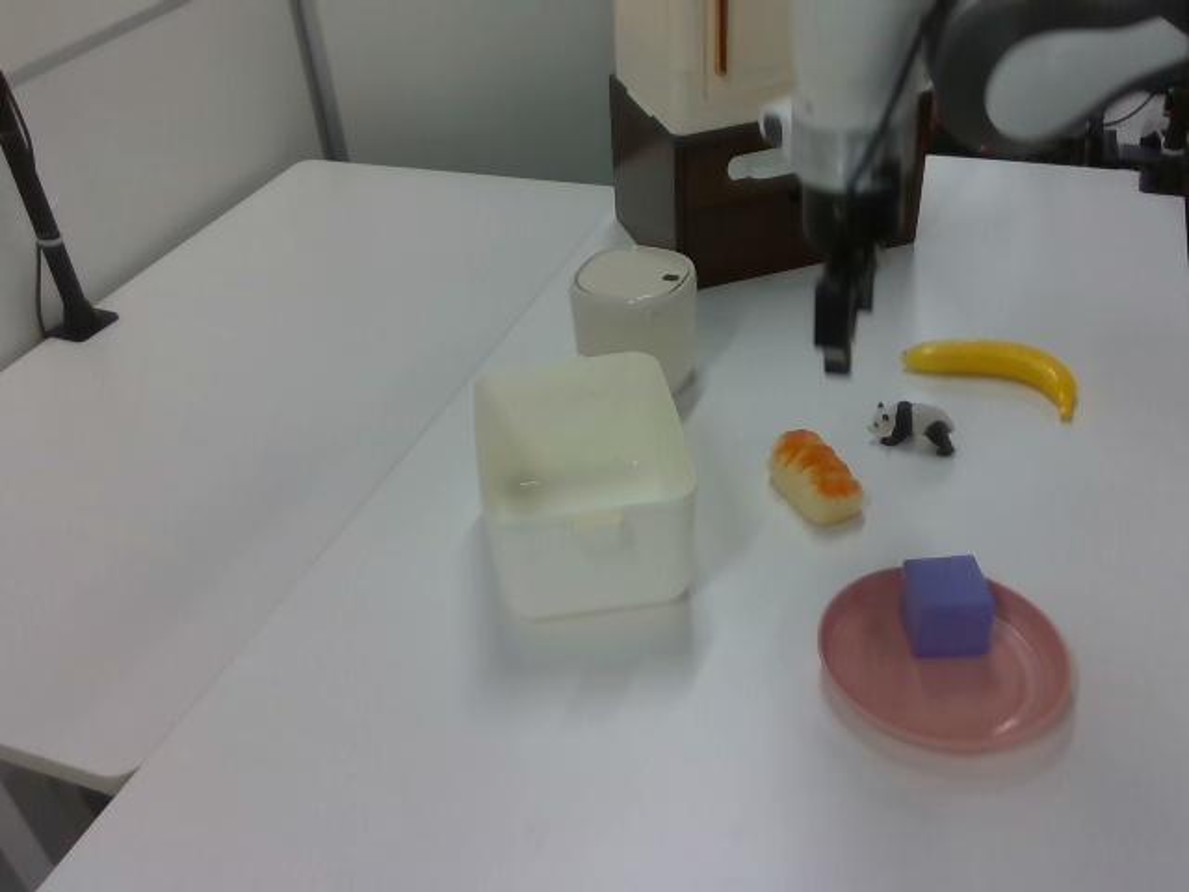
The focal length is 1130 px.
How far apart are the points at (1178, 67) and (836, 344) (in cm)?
29.3
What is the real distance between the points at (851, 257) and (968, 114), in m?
0.17
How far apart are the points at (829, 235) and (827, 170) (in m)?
0.06
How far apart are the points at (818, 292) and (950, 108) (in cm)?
18.4
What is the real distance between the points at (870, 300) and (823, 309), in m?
0.13
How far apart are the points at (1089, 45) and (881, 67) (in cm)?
13.3
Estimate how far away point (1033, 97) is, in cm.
66.2
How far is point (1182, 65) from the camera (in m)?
0.67
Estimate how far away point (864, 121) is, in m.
0.77
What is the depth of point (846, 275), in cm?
85.6
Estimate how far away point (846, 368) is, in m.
0.90
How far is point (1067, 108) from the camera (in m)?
0.67
